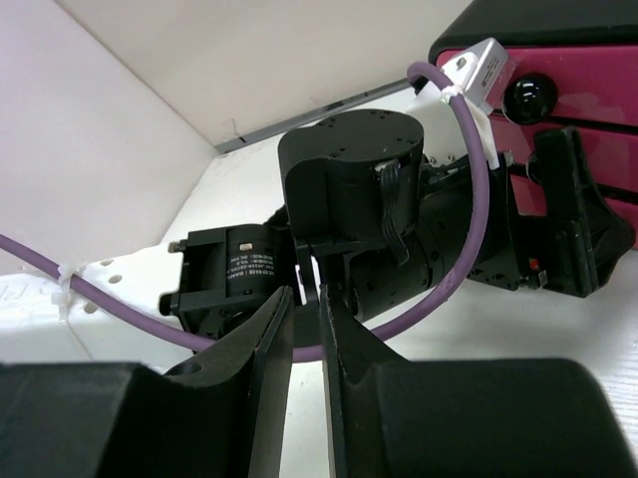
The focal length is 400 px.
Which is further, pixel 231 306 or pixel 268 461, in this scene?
pixel 231 306

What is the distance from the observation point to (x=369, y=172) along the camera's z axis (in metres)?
0.164

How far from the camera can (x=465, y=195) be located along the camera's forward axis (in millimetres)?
223

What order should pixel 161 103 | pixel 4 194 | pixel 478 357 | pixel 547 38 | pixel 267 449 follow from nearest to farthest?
pixel 267 449, pixel 547 38, pixel 478 357, pixel 4 194, pixel 161 103

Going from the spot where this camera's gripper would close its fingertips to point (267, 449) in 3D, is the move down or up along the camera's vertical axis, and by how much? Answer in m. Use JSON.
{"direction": "down", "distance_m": 0.024}

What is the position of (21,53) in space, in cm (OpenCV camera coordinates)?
(-54.0, -34.1, 70.3)

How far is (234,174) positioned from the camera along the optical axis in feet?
2.755

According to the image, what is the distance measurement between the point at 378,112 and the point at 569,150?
0.342 feet

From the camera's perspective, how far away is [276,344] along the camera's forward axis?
0.096 m

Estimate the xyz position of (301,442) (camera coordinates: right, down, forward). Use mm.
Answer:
(-18, 184, 359)

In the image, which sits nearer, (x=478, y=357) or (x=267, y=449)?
(x=267, y=449)

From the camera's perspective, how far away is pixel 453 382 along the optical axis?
33 mm

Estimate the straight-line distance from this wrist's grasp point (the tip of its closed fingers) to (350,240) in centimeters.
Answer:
4.7

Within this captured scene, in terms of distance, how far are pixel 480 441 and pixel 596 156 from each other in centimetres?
27.0

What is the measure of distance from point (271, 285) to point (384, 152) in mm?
86

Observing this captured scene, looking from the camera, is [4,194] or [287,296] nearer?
[287,296]

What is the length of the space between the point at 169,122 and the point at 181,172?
4.59 inches

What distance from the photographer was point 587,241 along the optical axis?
0.213 meters

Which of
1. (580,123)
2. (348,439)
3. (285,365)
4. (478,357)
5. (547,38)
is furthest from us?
(478,357)

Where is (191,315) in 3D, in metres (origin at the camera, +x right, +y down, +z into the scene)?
(-0.062, 0.035, 0.190)

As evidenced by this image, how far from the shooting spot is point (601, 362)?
259 millimetres

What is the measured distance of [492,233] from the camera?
0.764 ft

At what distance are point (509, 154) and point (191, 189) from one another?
82.5cm

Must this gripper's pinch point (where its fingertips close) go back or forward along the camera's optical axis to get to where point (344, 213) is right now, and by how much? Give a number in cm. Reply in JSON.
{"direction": "forward", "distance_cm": 2.9}

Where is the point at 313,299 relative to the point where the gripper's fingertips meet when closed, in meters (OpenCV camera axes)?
(0.002, 0.009, 0.048)

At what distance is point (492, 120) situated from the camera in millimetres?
285

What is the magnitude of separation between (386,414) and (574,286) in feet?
0.787
